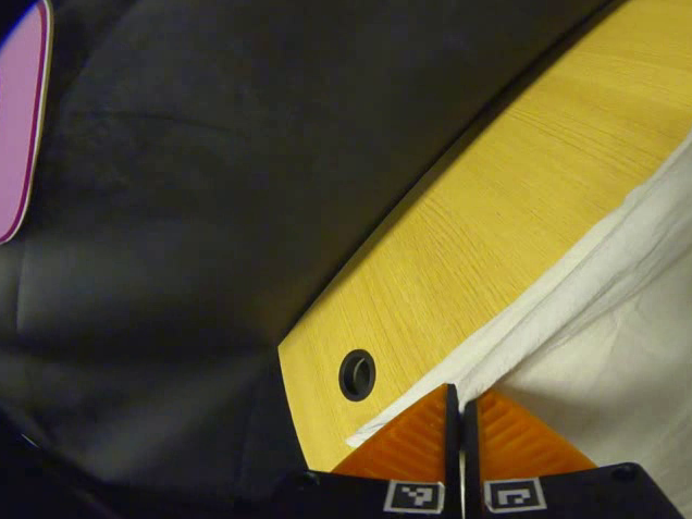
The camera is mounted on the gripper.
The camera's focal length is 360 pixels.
The range from the camera to the spot at (474, 452) is 8 cm.
Of the spot at (494, 410) and the spot at (478, 455), the one in front from the camera's view is the spot at (478, 455).
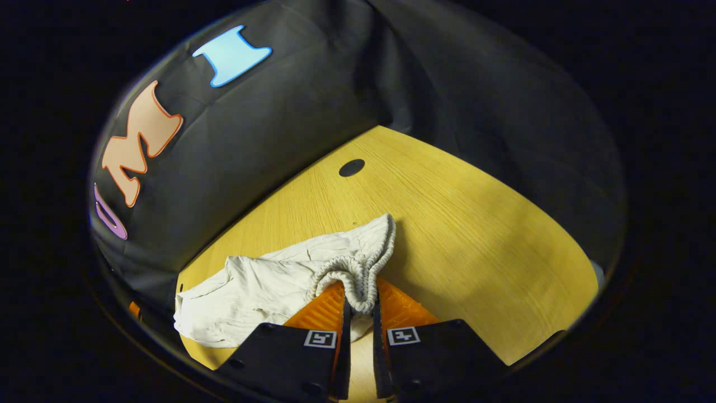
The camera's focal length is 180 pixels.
The range from the camera to the spot at (460, 237) is 16 cm.
Of the spot at (346, 198) and the trousers near (257, 290), the one in front from the camera's view is the trousers near (257, 290).
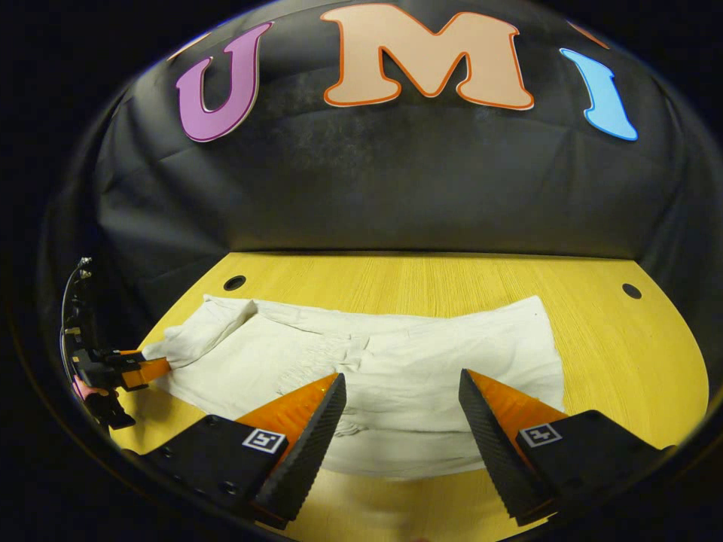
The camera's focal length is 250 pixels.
The range from the camera to the wood-grain bench near (443, 281) is 43 cm.
Of the spot at (439, 256) and the spot at (454, 223), the one in front from the camera's view is the spot at (454, 223).
